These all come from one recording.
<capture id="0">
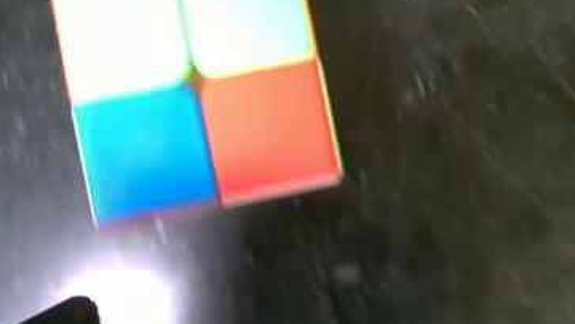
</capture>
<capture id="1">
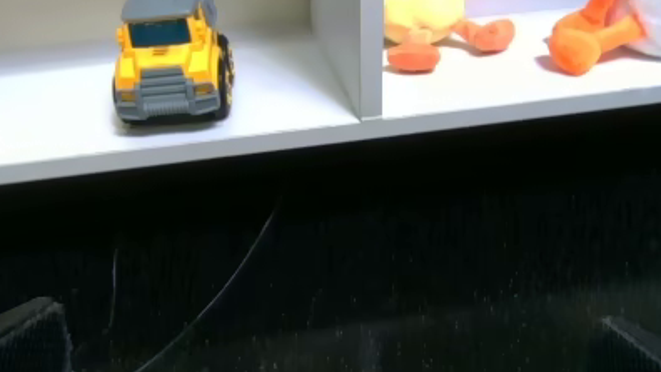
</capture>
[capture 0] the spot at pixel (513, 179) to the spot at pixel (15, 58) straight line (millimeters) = 147
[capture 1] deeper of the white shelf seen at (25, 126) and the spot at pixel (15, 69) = spot at pixel (15, 69)
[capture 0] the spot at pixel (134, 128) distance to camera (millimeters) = 105
